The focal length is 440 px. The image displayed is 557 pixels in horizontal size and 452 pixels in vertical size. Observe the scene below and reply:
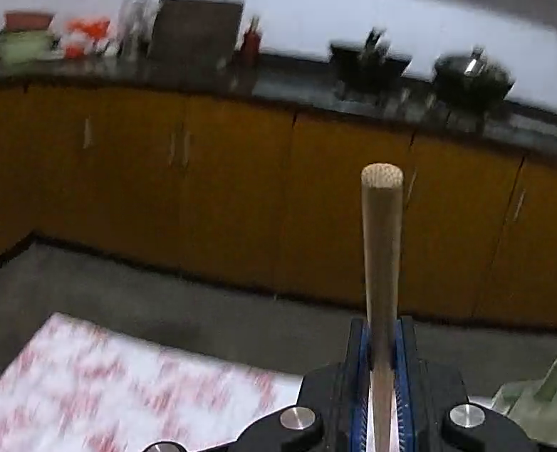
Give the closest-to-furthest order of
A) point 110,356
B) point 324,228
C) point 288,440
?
point 288,440, point 110,356, point 324,228

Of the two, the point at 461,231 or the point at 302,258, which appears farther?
the point at 302,258

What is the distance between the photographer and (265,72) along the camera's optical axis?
173.4 cm

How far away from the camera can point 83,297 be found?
154.3 centimetres

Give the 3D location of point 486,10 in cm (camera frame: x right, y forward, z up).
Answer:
(85.0, 157.3, 94.4)

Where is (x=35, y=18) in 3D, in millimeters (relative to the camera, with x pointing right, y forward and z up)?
(-1258, 1746, 972)

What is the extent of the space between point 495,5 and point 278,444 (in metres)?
2.000

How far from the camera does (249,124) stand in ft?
4.624

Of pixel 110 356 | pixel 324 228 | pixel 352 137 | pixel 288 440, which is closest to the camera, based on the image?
pixel 288 440

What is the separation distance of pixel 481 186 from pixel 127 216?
51.29 inches

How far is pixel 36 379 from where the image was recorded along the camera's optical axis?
0.399m

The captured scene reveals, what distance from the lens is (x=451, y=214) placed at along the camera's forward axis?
4.572 ft

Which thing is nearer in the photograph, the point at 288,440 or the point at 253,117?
the point at 288,440

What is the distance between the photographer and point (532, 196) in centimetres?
130.5

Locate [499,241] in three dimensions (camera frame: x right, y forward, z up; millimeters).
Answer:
(766, 1397, -57)

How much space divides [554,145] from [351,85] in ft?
2.536

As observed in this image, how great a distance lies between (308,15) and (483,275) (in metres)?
1.296

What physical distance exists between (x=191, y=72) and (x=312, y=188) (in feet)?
2.232

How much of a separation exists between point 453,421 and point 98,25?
2.283m

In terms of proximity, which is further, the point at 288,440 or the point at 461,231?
the point at 461,231

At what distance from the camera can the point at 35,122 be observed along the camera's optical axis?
1.583m

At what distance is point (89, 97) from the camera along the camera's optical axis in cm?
149.3

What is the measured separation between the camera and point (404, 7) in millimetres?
1652
